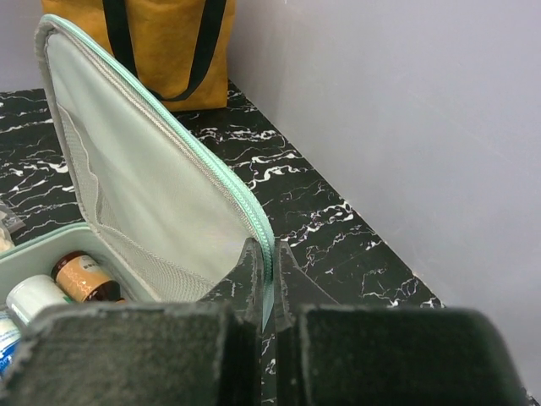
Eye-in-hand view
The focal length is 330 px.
* **camera range to the surface at <436, 75>:** 42 centimeters
* **depth at the surface at <192, 223>:** 18 centimeters
* **the surface at <260, 76> z distance from camera:** 72 centimeters
